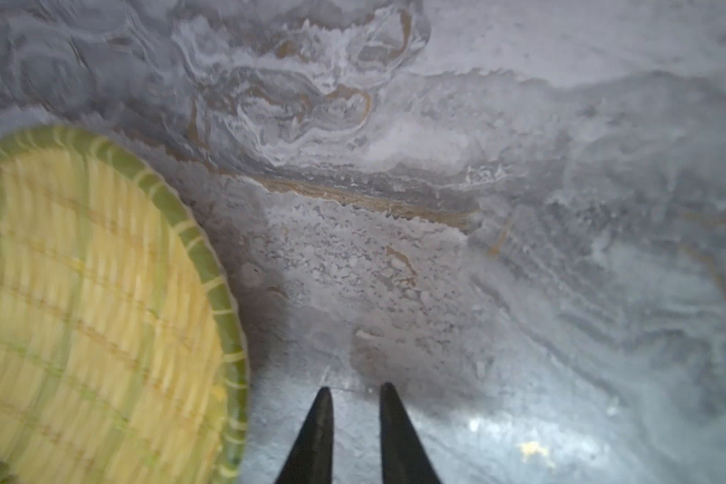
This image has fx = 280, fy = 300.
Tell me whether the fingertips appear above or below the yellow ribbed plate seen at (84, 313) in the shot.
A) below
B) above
A
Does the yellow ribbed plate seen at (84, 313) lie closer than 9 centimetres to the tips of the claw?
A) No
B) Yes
A
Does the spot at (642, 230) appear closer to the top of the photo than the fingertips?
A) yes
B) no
A
